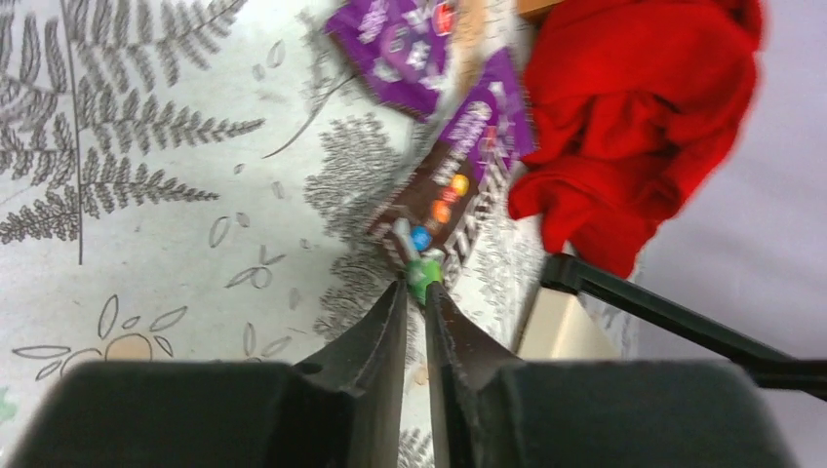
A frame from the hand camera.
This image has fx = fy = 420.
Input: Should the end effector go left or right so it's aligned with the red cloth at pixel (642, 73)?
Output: right
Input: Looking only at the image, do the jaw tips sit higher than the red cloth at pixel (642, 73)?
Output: no
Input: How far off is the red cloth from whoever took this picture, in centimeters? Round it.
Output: 20 cm
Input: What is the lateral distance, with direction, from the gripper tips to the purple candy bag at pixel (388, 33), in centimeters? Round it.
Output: left: 1 cm
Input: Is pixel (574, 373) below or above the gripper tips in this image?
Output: below
